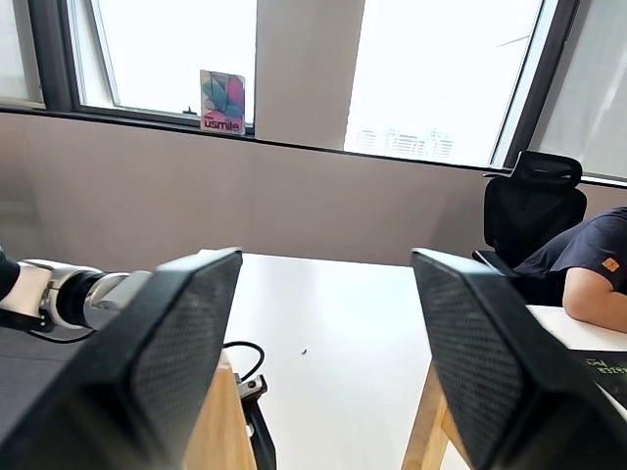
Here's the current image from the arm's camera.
the surface at 68,64 or the surface at 574,370 in front:
the surface at 574,370
the surface at 306,290-the surface at 583,411 closer to camera:
the surface at 583,411
d_depth(the surface at 437,343, the surface at 118,321):
0.023 metres
the surface at 76,79 distance from viewpoint:
1.450 metres
Distance (the surface at 68,64, the surface at 118,321):
2.012 metres
